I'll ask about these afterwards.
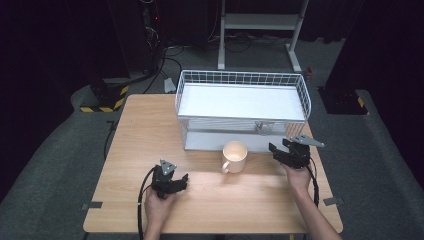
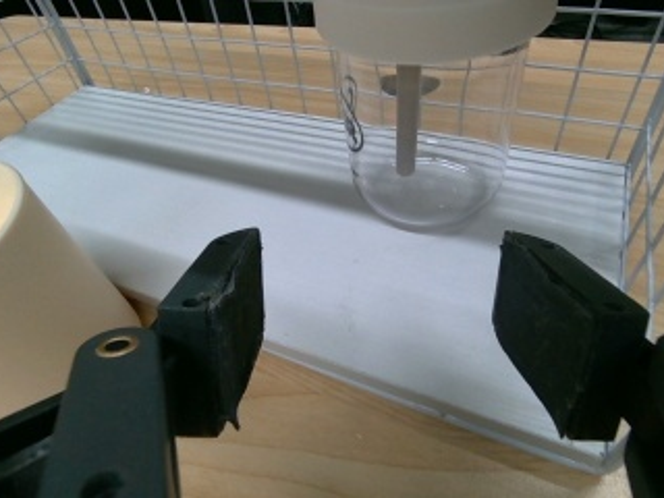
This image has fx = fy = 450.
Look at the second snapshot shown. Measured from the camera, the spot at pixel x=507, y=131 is 17.5 cm away.
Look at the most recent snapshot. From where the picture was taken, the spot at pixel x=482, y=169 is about 18.0 cm away.
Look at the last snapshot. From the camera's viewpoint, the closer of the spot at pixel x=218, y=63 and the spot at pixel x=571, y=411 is the spot at pixel x=571, y=411.
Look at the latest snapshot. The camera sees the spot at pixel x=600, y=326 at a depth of 6.7 cm.
